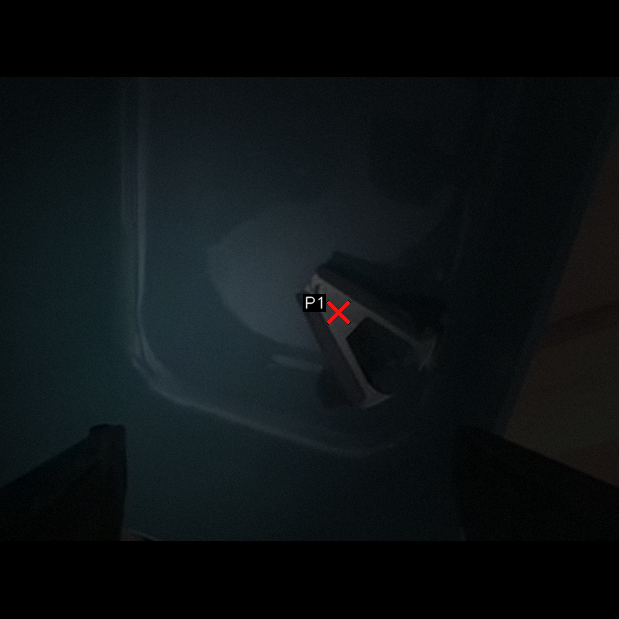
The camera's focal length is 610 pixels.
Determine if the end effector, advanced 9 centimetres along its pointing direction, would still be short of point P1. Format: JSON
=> {"estimate": true}
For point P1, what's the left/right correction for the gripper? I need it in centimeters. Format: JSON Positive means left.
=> {"left_cm": -2.8}
